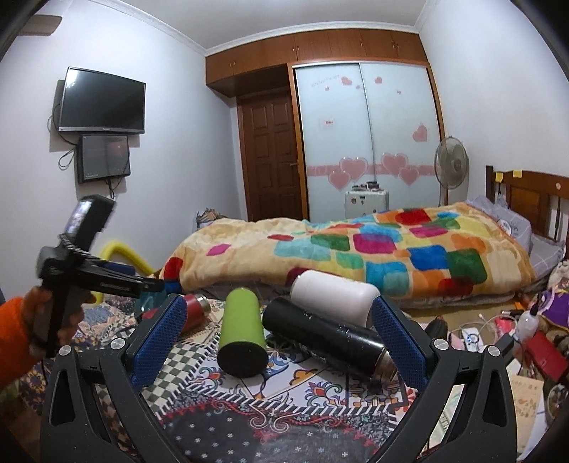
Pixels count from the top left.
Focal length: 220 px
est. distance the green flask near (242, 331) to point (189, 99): 2.42 metres
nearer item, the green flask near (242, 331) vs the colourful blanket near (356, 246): the green flask
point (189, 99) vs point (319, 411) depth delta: 1.68 metres
